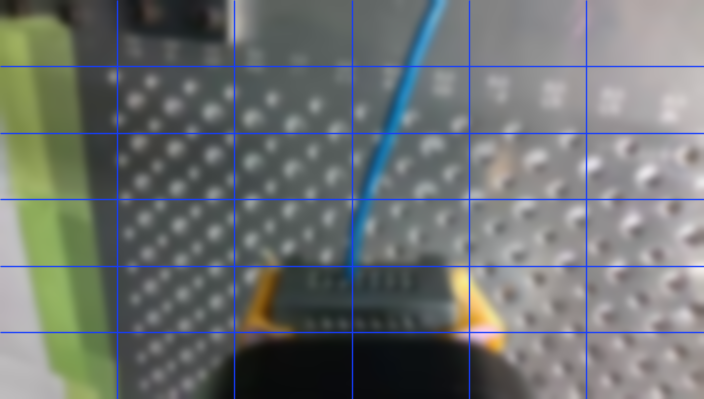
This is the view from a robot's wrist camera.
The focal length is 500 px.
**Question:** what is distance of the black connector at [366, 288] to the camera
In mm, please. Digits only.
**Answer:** 111

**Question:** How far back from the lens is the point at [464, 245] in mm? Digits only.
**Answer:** 216

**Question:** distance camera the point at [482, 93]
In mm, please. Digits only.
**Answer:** 191

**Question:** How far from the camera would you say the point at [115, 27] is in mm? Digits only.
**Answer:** 225

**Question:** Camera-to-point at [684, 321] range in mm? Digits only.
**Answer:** 199

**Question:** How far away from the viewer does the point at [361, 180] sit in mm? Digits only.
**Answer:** 217

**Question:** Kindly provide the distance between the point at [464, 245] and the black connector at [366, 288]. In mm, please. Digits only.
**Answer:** 114

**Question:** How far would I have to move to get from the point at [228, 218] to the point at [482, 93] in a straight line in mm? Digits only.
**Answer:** 131

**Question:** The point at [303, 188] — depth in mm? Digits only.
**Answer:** 227

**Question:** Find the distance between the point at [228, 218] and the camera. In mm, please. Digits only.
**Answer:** 244

